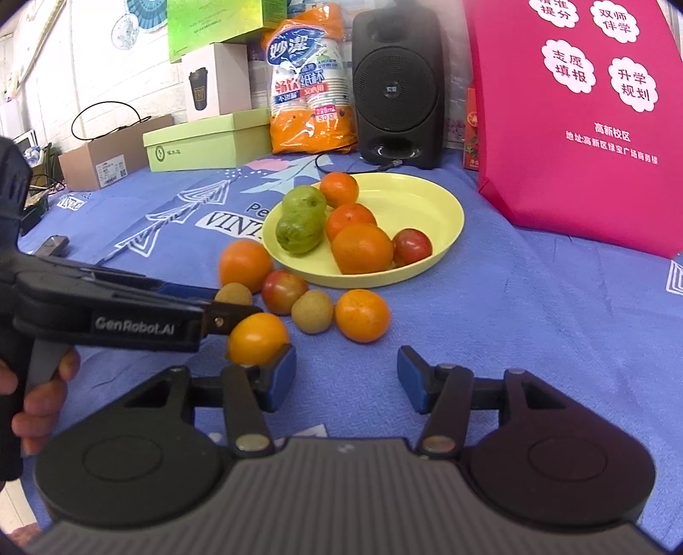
How far is the yellow plate from me, looking through this camera, in inches? Roughly is fine.
Answer:
Around 13 inches.
Does the small orange at pixel (x=361, y=313) have a width larger than 0.5 inches? Reply YES or NO.
Answer:
YES.
Estimate the distance from the camera to the red fruit at pixel (x=411, y=243). Use inches. Roughly is fine.
Answer:
Around 9 inches.
Can you tell how far the small orange at pixel (x=361, y=313) is from the camera, in inches? Roughly is fine.
Answer:
Around 7 inches.
